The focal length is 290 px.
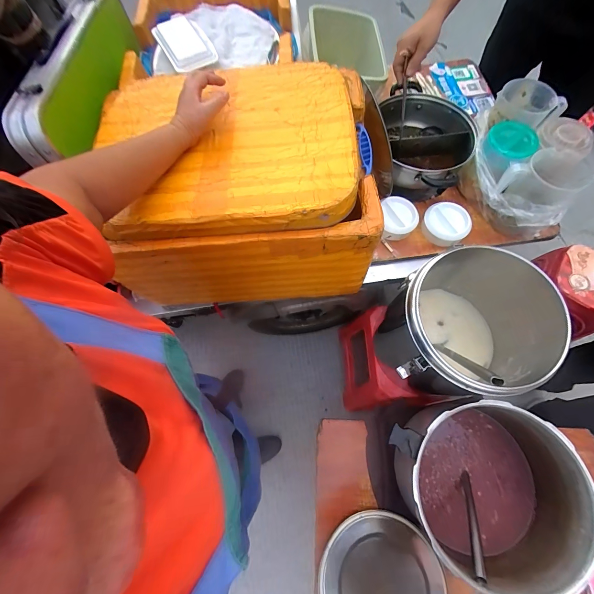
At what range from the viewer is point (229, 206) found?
504mm

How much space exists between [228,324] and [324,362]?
0.469m

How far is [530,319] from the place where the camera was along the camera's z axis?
2.690ft

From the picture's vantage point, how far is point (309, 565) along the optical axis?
1076mm

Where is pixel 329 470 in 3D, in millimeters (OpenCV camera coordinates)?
(89, 471, 791)

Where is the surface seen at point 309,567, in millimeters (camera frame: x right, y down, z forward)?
(47, 993, 1071)

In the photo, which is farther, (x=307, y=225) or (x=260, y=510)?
(x=260, y=510)

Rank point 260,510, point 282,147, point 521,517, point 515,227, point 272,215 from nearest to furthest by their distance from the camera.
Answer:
point 272,215
point 282,147
point 521,517
point 515,227
point 260,510

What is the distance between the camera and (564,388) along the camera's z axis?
1097 millimetres

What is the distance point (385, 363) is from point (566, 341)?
1.446 feet

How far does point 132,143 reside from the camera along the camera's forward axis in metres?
0.464

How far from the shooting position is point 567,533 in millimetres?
570

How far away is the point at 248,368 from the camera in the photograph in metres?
1.326

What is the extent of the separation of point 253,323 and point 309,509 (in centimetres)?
76.3

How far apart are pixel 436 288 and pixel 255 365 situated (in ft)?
2.757

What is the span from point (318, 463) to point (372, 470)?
18.0 centimetres

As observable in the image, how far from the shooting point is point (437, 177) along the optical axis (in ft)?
2.603

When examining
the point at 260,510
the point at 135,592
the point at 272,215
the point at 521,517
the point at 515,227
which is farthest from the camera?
the point at 260,510

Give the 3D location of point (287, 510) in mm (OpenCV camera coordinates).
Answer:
(-38, 861, 1177)

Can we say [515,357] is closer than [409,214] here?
Yes

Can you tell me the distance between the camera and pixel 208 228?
1.677ft

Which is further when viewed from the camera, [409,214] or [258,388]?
[258,388]

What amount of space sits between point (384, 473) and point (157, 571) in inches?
31.15
